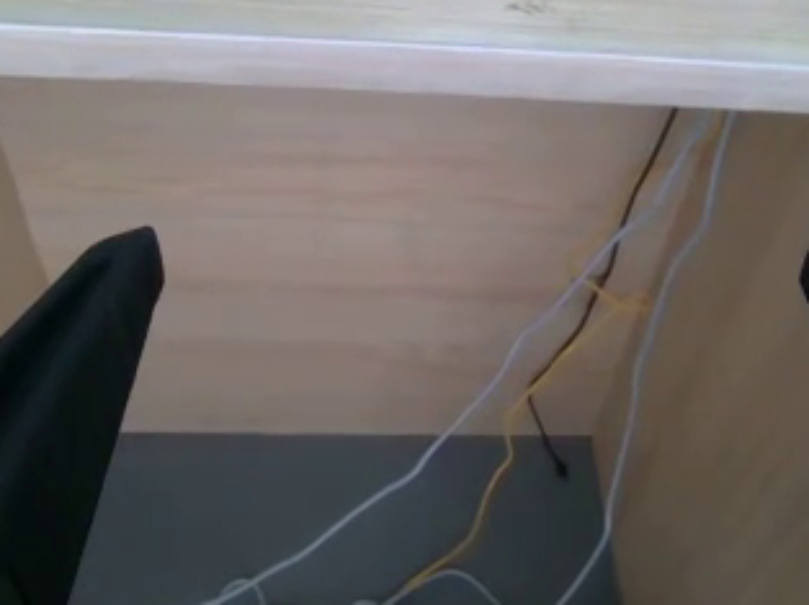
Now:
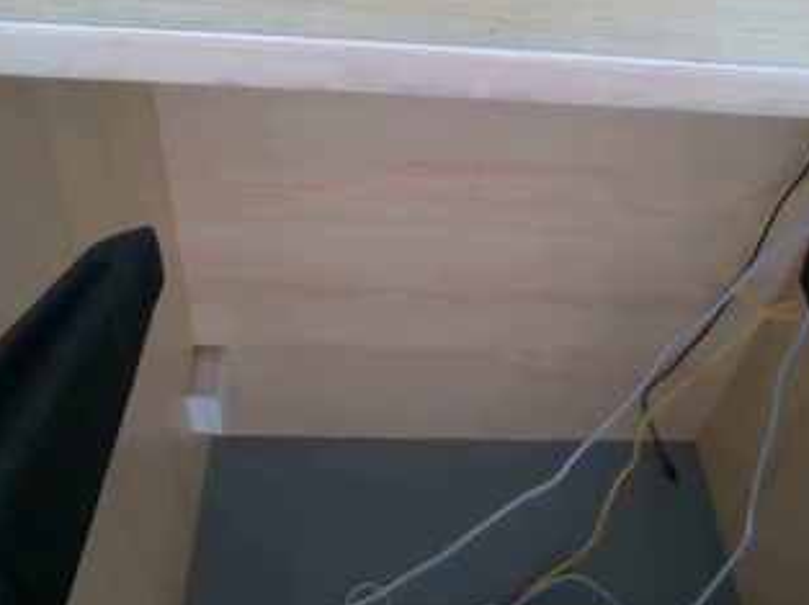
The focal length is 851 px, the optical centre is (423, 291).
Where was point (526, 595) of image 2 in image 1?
[403, 591]
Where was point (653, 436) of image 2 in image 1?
[535, 431]
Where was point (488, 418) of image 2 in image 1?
[374, 413]
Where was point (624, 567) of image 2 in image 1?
[503, 562]
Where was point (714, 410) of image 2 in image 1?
[600, 404]
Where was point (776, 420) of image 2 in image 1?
[645, 414]
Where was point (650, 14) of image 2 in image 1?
out of view
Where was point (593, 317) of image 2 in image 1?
[463, 311]
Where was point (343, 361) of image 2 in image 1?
[218, 356]
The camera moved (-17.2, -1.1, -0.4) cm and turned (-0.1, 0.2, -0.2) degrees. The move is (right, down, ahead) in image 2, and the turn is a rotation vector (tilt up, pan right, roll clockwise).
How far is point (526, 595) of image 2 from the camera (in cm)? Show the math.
In image 1: (403, 591)
Lens distortion: small
Without the rotation = (403, 591) rotated by (0.1, -0.2, 0.2) degrees = (399, 589)
Shift in x = 399 - 526 = -127 px
Pixels from centre = 399 - 423 = -24 px
Depth = (focal length · move right - pixels from centre · move ahead) / shift = (851 · (-17.2) - (-24) · (-0.4)) / (-127) = (-14637.2 - 9.6) / (-127) = -14646.8 / (-127) = 115.3 cm
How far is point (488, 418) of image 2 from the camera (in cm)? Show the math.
In image 1: (374, 413)
Lens distortion: small
Without the rotation = (374, 413) rotated by (0.1, -0.2, 0.2) degrees = (371, 411)
Shift in x = 371 - 488 = -117 px
Pixels from centre = 371 - 423 = -52 px
Depth = (focal length · move right - pixels from centre · move ahead) / shift = (851 · (-17.2) - (-52) · (-0.4)) / (-117) = (-14637.2 - 20.8) / (-117) = -14658 / (-117) = 125.3 cm
